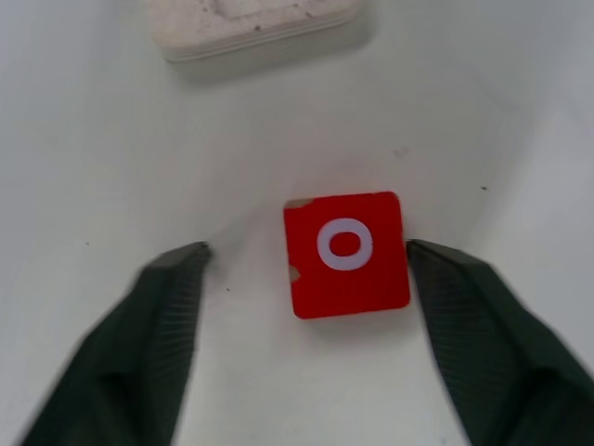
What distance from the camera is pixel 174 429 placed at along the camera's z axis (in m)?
0.073

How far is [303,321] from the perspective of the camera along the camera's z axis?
0.347 ft

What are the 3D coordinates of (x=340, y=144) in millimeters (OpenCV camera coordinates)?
(14, -23, 108)

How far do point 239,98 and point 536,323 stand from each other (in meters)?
0.088

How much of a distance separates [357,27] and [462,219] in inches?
2.54

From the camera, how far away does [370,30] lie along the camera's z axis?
0.344 feet

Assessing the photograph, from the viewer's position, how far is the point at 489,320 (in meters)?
0.065

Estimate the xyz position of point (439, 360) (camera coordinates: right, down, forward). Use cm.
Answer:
(3.3, 3.1, 8.2)

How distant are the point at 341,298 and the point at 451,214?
0.146ft

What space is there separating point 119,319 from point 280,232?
0.174 ft

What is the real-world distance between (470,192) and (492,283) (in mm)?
48

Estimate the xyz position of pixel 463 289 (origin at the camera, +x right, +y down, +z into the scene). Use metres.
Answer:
(0.034, 0.013, 0.073)

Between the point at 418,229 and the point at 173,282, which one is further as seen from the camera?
the point at 418,229

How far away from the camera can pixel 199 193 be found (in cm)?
10.6

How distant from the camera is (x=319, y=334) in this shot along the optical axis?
10.5cm

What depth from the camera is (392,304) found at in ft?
0.316

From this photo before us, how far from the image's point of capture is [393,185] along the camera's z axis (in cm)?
11.0

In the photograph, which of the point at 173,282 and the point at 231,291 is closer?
the point at 173,282

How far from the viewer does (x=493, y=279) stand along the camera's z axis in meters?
0.071
